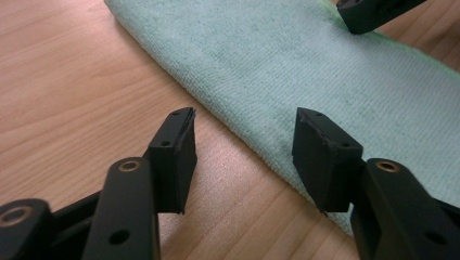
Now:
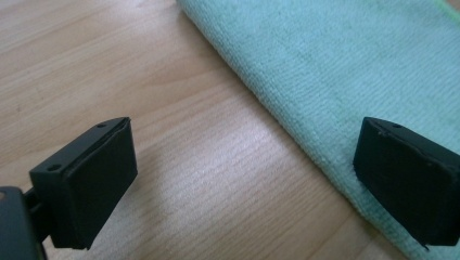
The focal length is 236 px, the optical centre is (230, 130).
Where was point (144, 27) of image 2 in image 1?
[94, 28]
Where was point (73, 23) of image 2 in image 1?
[25, 26]
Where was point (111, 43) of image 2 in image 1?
[62, 43]
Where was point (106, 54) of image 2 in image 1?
[58, 52]
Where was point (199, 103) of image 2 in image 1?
[142, 88]
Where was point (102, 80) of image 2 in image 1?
[53, 74]
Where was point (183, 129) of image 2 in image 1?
[128, 110]
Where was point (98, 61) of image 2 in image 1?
[49, 58]
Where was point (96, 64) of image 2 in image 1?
[47, 60]
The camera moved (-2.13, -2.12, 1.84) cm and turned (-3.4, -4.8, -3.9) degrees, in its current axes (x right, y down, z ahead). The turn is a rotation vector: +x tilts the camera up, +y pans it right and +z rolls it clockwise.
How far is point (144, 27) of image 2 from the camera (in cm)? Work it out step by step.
In image 1: (94, 28)
Lens distortion: small
Corrected for the turn = (94, 28) rotated by (3.4, 4.8, 3.9) degrees = (123, 7)
Disparity in x = 123 - 144 = -21 px
Pixels from centre = 123 - 230 = -107 px
Depth = (focal length * move right - pixels from centre * move ahead) / disparity = (236 * (-2.13) - (-107) * 1.84) / (-21) = (-502.68 - (-196.88)) / (-21) = -305.8 / (-21) = 14.6 cm
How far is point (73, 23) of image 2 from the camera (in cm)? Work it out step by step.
In image 1: (25, 26)
Lens distortion: small
Corrected for the turn = (25, 26) rotated by (3.4, 4.8, 3.9) degrees = (60, 4)
Disparity in y = 4 - 23 = -19 px
Pixels from centre = 4 - 130 = -126 px
Depth = (focal length * move down - pixels from centre * move ahead) / disparity = (236 * (-2.12) - (-126) * 1.84) / (-19) = (-500.32 - (-231.84)) / (-19) = -268.48 / (-19) = 14.1 cm
